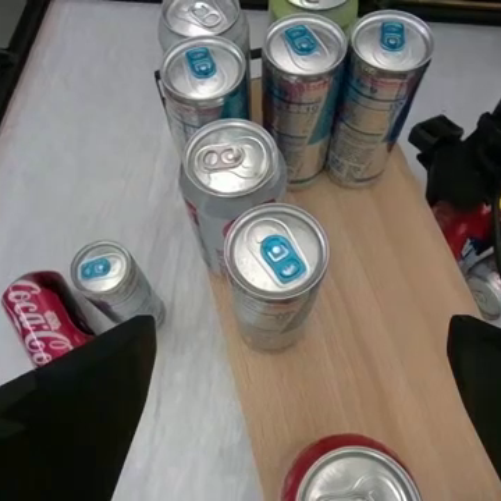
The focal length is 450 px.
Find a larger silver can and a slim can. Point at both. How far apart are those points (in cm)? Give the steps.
Larger silver can: at (203, 70), depth: about 26.9 cm
Slim can: at (274, 245), depth: about 22.4 cm
Gap in the image plane: about 11.3 cm
Depth gap = 26.9 - 22.4 = 4.5 cm
Straight-line distance = sqrt(gap in the image plane^2 + depth gap^2) = sqrt(11.3^2 + 4.5^2) = 12.2 cm
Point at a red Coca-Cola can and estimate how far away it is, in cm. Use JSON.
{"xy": [39, 305], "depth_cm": 43.4}
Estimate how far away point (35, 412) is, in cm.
6.2
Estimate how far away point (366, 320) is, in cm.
34.5
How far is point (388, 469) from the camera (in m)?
0.199
